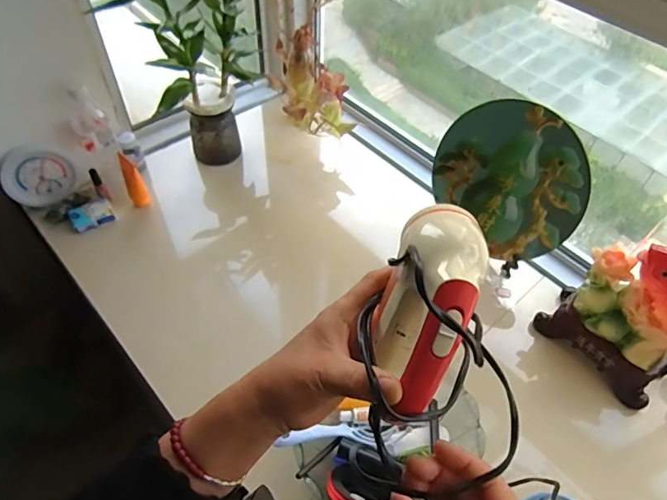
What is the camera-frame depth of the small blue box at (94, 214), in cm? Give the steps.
Edge pixels: (69, 223), (112, 207)
Actual size across the view ≈ 8.9 cm
Size in pixels = √((112 - 69)² + (223 - 207)²) = 46 px
Focal length ≈ 480 px
Distance from the camera = focal length × actual size / size in pixels = 480 × 8.9 / 46 = 92.9 cm
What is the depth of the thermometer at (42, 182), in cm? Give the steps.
Edge pixels: (0, 178), (76, 178)
Actual size across the view ≈ 14.6 cm
Size in pixels = 76 - 0 = 76 px
Distance from the camera = focal length × actual size / size in pixels = 480 × 14.6 / 76 = 92.2 cm
